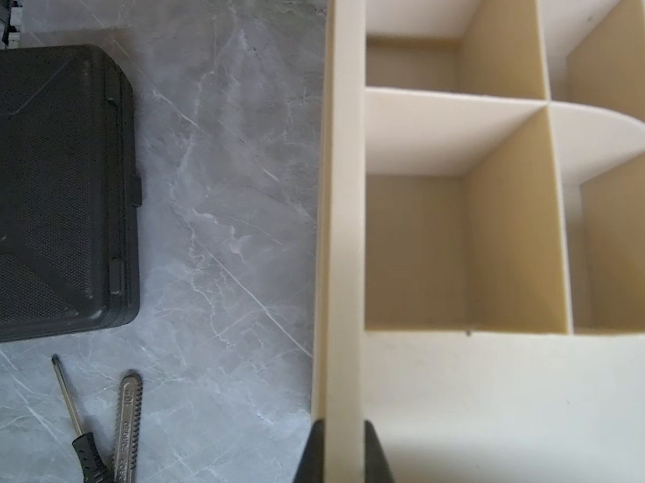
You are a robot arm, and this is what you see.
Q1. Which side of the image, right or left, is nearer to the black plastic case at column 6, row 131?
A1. left

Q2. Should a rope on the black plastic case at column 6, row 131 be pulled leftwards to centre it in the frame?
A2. no

